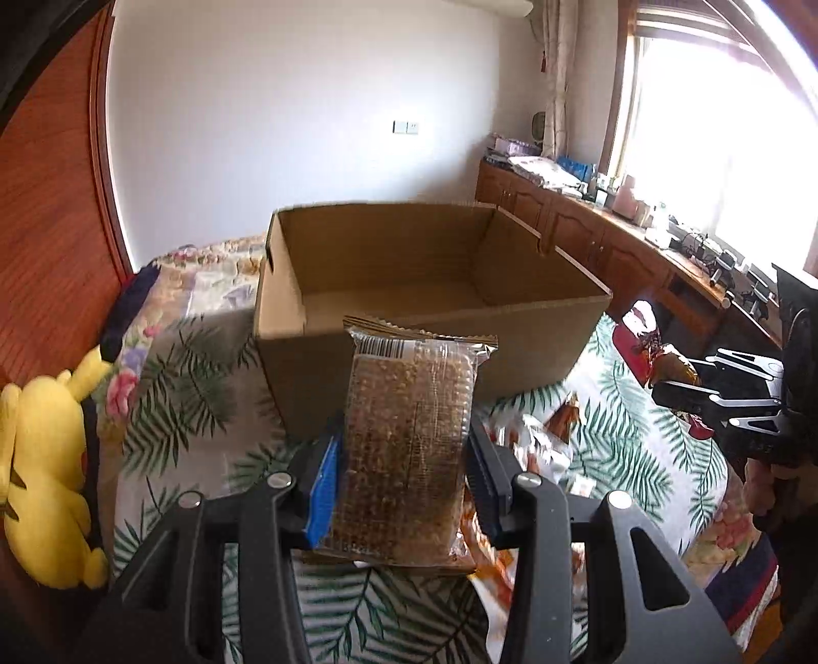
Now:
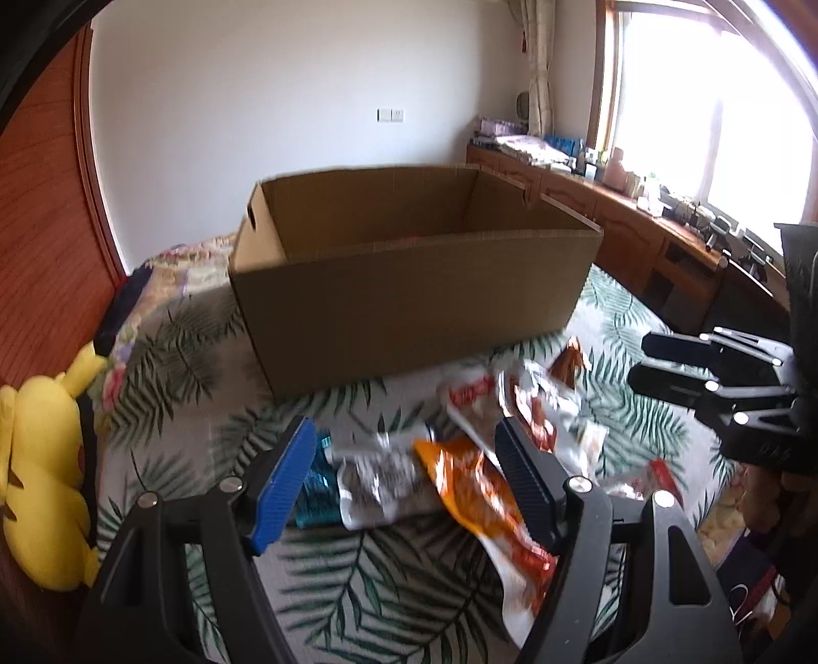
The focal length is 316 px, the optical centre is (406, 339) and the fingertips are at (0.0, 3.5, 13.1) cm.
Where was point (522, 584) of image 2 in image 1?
[504, 619]
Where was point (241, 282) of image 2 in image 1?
[264, 345]
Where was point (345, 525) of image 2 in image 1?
[354, 562]
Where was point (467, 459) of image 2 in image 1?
[465, 509]
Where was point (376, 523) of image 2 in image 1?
[381, 562]
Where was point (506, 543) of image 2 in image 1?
[494, 584]
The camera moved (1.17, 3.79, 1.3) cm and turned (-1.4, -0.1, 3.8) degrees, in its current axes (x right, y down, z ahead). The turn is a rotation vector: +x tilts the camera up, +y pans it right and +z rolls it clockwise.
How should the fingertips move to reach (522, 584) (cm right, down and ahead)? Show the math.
Match in image 1: (504, 619)
Lens distortion: too large to triangulate
Depth by eye: about 12.7 cm
Right of the camera: about 6.5 cm
Down from the camera: about 13.7 cm
Offset = (right, down, depth) - fingertips = (6.5, 13.7, 12.7) - (0.0, 3.5, 13.1) = (6.5, 10.2, -0.4) cm
Would the fingertips close on that exact spot? no
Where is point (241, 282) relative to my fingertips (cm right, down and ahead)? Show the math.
Match in image 1: (264, 345)
Lens distortion: too large to triangulate
Depth by eye: about 15.7 cm
Right of the camera: about -9.3 cm
Down from the camera: about -3.2 cm
Offset = (right, down, depth) - fingertips = (-9.3, -3.2, 15.7) - (0.0, 3.5, 13.1) = (-9.3, -6.7, 2.6) cm
Would the fingertips close on that exact spot? no
